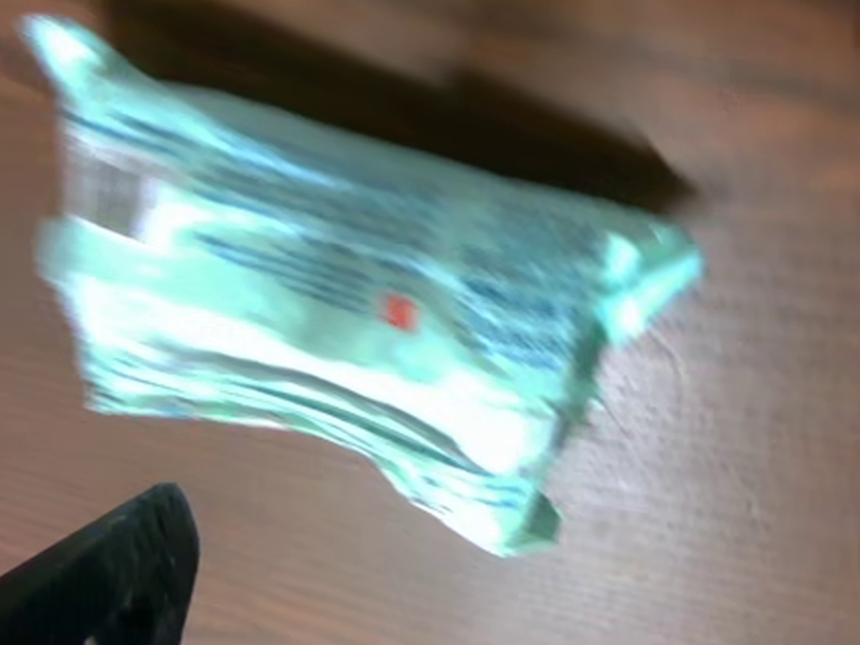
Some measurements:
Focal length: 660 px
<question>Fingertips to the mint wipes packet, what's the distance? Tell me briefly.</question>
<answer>Estimated at 4.6 cm.</answer>
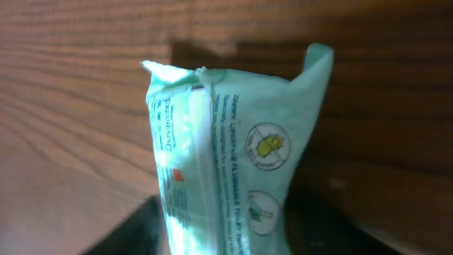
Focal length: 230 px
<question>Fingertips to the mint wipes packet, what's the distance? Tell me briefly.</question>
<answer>Estimated at 4.0 cm.</answer>
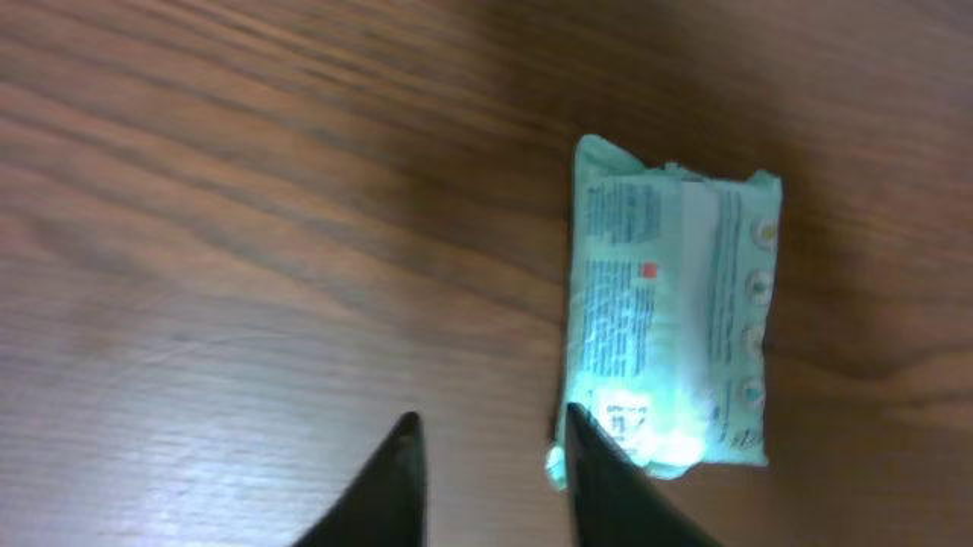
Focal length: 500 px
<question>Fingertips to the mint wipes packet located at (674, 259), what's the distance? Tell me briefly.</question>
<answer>Estimated at 12.0 cm.</answer>
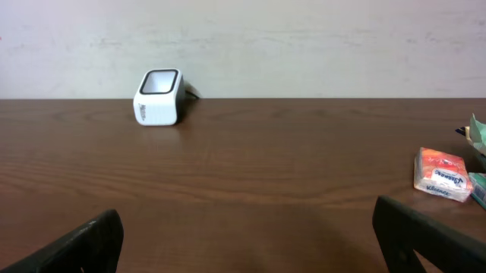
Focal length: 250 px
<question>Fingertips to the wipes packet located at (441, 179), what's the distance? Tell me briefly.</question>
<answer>Estimated at 33.0 cm.</answer>
